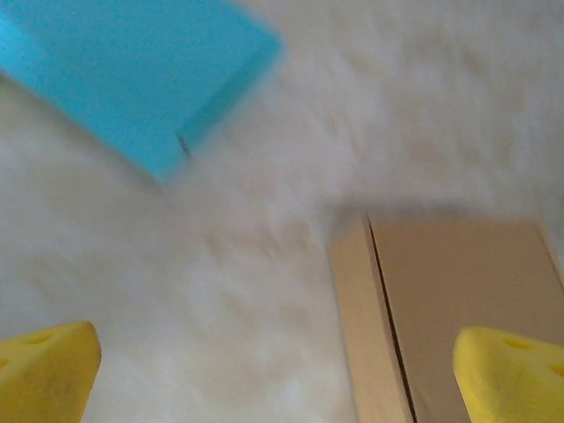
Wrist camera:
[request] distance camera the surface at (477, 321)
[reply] 209 millimetres or so.
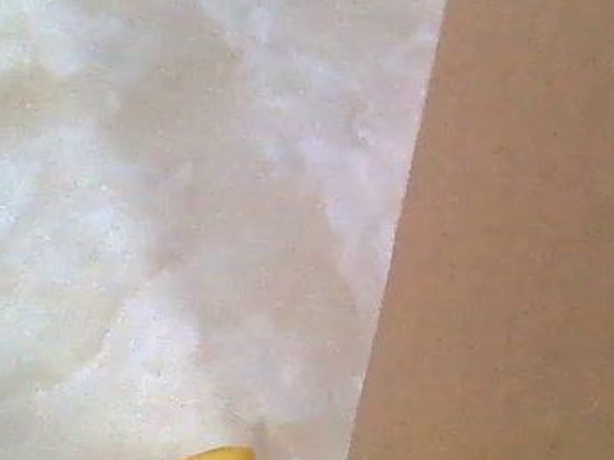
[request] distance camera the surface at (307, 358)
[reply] 176 millimetres or so.
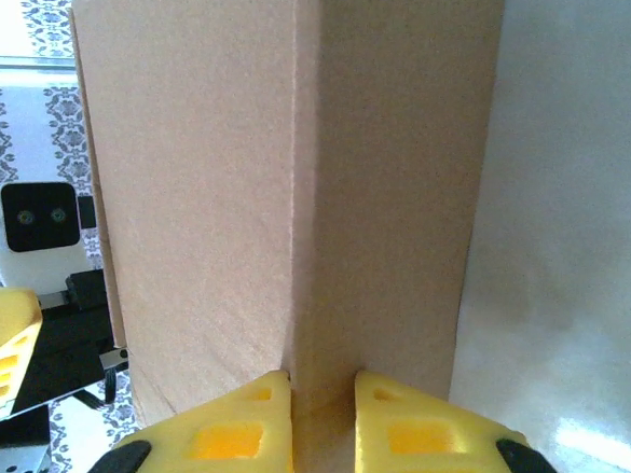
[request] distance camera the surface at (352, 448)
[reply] 93 millimetres or so.
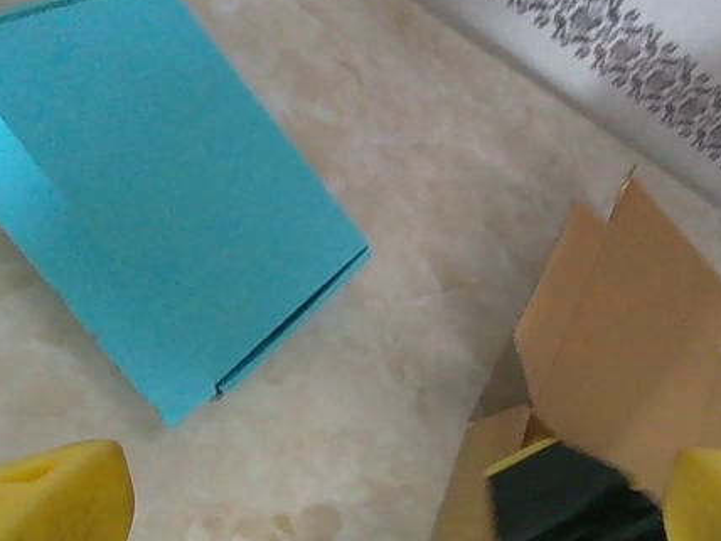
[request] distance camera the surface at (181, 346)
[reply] 302 millimetres or so.
